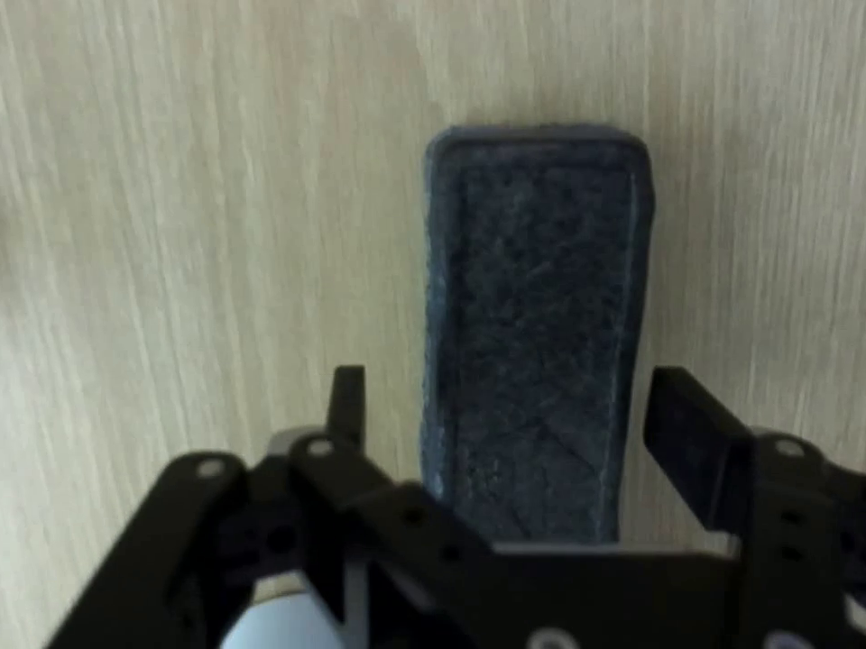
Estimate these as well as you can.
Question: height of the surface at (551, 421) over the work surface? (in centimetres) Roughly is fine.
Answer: It's 3cm up.

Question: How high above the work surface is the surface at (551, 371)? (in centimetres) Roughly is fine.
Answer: It's 3cm up.

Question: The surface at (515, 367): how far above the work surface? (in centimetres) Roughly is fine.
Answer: It's 3cm up.

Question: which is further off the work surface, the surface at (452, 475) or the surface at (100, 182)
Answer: The surface at (452, 475) is higher.

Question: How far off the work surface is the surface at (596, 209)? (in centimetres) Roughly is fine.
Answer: Its height is 3cm.

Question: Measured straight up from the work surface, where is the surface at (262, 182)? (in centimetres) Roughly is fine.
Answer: Its height is 0cm.

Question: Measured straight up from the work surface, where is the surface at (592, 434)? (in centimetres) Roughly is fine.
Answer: Its height is 3cm.

